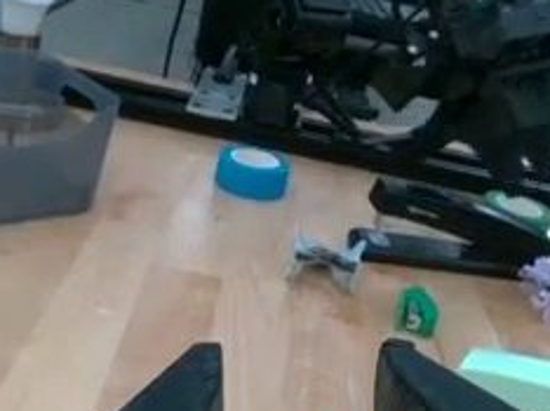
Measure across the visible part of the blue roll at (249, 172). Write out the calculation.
Actual size ≈ 6.1 cm
Edges: (217, 167), (288, 179)
Size in the image = √((288 - 217)² + (179 - 167)²) = 72 px
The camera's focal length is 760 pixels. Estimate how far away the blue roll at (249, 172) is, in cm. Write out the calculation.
Depth = focal length · actual size / size in the image = 760 · 6.1 / 72 = 64.4 cm
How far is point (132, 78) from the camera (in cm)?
83.9
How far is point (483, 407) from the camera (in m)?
0.08
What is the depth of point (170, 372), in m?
0.10
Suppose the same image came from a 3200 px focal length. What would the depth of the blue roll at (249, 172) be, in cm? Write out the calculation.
Depth = focal length · actual size / size in the image = 3200 · 6.1 / 72 = 271.1 cm
